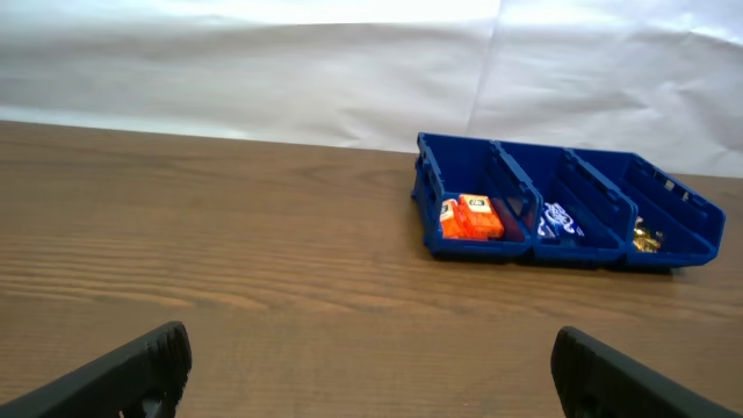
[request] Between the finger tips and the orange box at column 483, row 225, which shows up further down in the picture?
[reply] the finger tips
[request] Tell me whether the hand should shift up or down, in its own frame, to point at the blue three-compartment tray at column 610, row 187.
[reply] down
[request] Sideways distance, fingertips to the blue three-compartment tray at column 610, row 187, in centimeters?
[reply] 24.1 cm right
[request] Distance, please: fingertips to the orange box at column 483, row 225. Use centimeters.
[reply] 32.6 cm
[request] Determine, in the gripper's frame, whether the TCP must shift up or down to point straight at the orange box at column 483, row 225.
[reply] down
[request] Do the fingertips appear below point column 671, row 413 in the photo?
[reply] no
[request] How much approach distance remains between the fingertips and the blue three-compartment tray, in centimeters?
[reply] 30.9 cm
